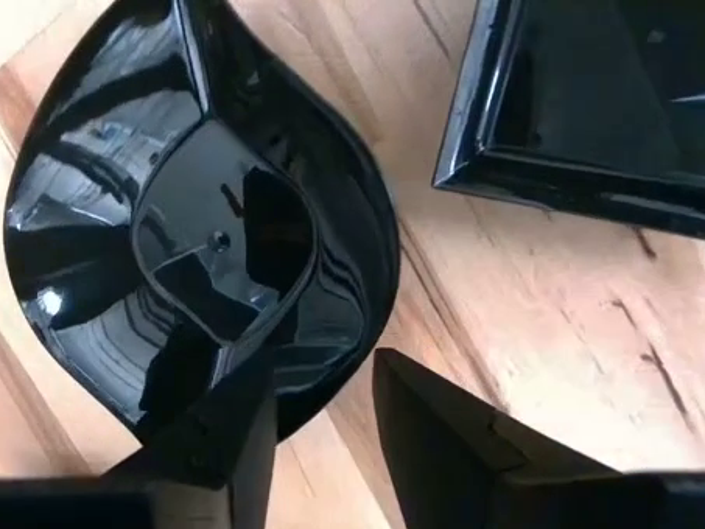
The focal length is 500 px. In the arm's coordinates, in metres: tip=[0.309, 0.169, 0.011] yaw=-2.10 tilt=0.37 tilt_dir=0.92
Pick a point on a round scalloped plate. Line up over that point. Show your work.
Round scalloped plate: pixel (196, 234)
Going straight down, the gripper lands at: (331, 366)
Gap right in the picture ≈ -0.029 m
Gap up in the picture ≈ 0.027 m
Picture right, in the arm's axes = (cos(yaw), sin(yaw)) = (cos(-2.10), sin(-2.10)) = (-0.505, -0.863)
Picture up, in the arm's axes = (-sin(yaw), cos(yaw)) = (0.863, -0.505)
Move = gap right × picture right + gap up × picture up = -0.029 × (-0.505, -0.863) + 0.027 × (0.863, -0.505) = (0.038, 0.011) m
Goal = tip + move = (0.309, 0.169) + (0.038, 0.011) = (0.347, 0.180) m
Distance to move = √(0.038² + 0.011²) = 0.040 m
Lined up before the move (within 0.02 m)? 0.040 ≥ 0.02, so no
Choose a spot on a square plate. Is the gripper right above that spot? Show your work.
Square plate: pixel (618, 108)
Going straight down, the gripper lands at: (331, 366)
Gap right in the picture ≈ 0.048 m
Gap up in the picture ≈ 0.053 m
Picture right, in the arm's axes = (cos(yaw), sin(yaw)) = (cos(-2.10), sin(-2.10)) = (-0.505, -0.863)
Picture up, in the arm's axes = (-sin(yaw), cos(yaw)) = (0.863, -0.505)
Move = gap right × picture right + gap up × picture up = 0.048 × (-0.505, -0.863) + 0.053 × (0.863, -0.505) = (0.021, -0.068) m
Goal = tip + move = (0.309, 0.169) + (0.021, -0.068) = (0.330, 0.101) m
Distance to move = √(0.021² + (-0.068)²) = 0.071 m
Lined up (within 0.02 m)? 0.071 ≥ 0.02, so no
